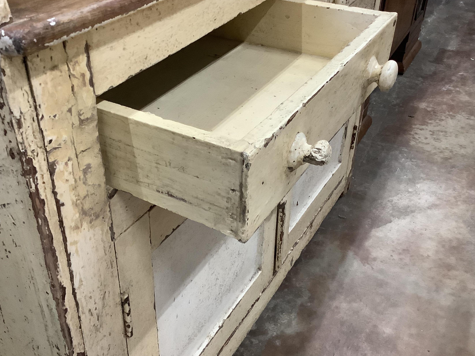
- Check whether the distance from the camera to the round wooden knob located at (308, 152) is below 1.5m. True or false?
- True.
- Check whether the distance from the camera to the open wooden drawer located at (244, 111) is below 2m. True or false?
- True.
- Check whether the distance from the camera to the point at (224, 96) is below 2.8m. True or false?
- True.
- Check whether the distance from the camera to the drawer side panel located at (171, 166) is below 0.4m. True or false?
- False.
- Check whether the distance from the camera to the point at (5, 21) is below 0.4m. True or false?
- False.
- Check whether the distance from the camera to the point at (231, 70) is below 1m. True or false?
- False.
